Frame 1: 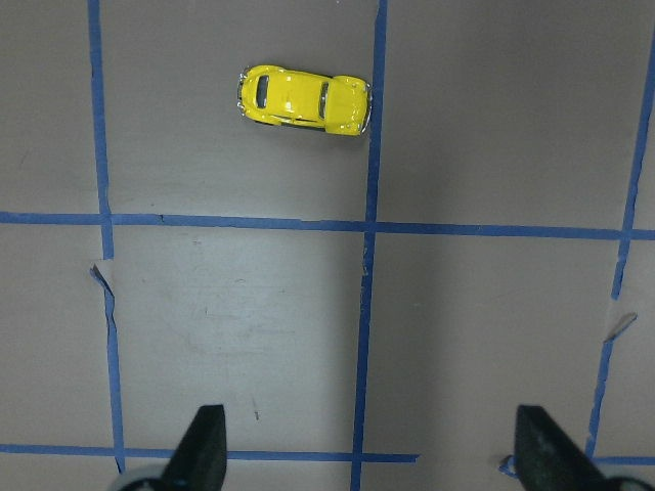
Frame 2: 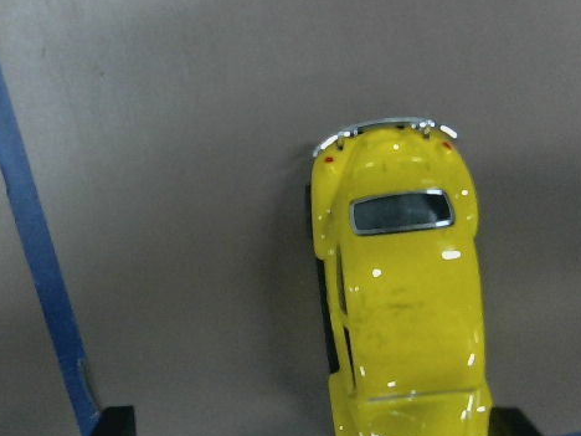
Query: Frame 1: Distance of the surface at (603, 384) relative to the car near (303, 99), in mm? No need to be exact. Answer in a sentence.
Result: The car near (303, 99) and the surface at (603, 384) sit about 404 mm from each other.
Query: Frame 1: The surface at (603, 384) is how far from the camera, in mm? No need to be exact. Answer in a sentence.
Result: Measured from the camera, the surface at (603, 384) is 478 mm away.
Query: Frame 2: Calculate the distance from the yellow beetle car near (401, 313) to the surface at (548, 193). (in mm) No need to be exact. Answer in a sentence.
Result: The distance of the yellow beetle car near (401, 313) from the surface at (548, 193) is about 65 mm.
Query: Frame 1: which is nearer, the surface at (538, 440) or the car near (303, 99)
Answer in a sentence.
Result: In the comparison between the surface at (538, 440) and the car near (303, 99), the closer to the camera is the surface at (538, 440).
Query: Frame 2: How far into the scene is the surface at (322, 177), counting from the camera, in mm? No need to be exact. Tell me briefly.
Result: The depth at the surface at (322, 177) is 162 mm.
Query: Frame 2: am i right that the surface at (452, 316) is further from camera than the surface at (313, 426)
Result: no
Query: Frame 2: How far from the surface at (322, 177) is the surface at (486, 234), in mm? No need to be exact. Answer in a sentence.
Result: The vector from the surface at (486, 234) to the surface at (322, 177) has a length of 59 mm.
